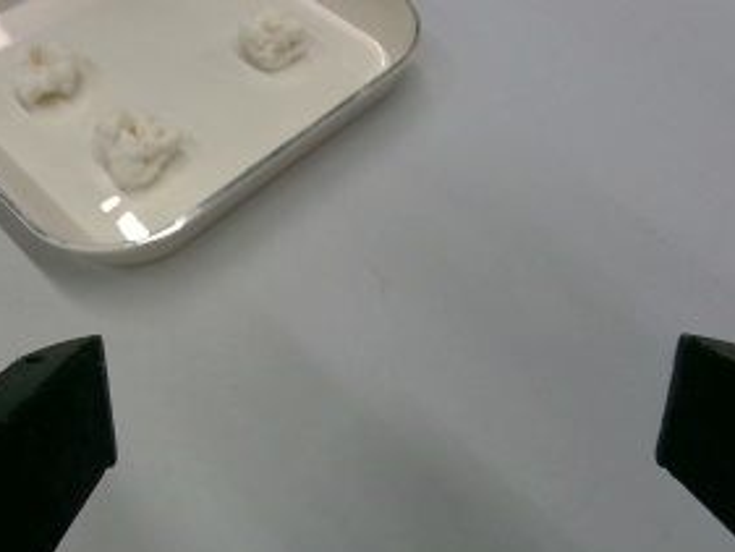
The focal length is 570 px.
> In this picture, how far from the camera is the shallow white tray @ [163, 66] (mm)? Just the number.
207
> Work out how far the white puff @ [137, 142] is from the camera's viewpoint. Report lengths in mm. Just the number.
174
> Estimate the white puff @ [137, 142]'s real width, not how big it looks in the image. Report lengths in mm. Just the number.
23
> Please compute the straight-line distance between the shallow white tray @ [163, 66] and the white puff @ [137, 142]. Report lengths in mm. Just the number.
51
